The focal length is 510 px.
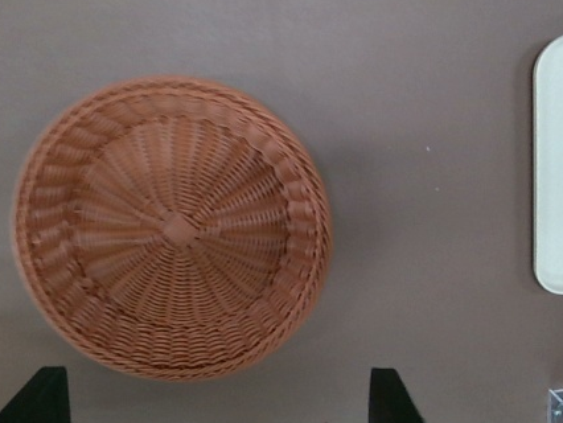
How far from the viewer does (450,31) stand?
1.601ft

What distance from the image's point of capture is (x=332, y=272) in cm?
54.3

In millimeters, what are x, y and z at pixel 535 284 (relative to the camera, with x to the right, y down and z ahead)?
(274, 79, 561)

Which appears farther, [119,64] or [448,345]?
[448,345]

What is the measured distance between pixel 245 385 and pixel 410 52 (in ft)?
1.282

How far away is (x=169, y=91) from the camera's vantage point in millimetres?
437

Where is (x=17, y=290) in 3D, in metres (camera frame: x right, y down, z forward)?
(-0.279, 0.083, 0.528)

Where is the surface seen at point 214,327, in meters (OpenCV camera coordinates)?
(-0.070, 0.120, 0.531)

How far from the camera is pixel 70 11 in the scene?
0.463 meters

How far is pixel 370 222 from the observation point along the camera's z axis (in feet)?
1.744

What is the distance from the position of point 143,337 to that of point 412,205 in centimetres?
30.8

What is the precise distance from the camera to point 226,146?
1.614ft

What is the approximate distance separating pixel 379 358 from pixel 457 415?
12.2cm

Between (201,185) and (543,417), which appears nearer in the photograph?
(201,185)

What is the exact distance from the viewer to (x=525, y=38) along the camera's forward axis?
494 mm

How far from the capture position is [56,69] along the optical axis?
1.559 feet

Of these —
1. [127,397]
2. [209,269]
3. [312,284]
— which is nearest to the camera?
[312,284]

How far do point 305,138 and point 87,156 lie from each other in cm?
21.1

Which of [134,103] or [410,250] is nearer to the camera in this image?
[134,103]

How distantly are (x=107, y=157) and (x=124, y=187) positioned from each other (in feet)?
0.107

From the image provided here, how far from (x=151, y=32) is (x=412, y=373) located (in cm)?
45.3

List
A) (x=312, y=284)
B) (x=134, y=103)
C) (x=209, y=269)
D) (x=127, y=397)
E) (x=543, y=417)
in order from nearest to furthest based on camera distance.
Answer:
1. (x=134, y=103)
2. (x=312, y=284)
3. (x=209, y=269)
4. (x=127, y=397)
5. (x=543, y=417)

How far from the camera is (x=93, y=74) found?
478 millimetres
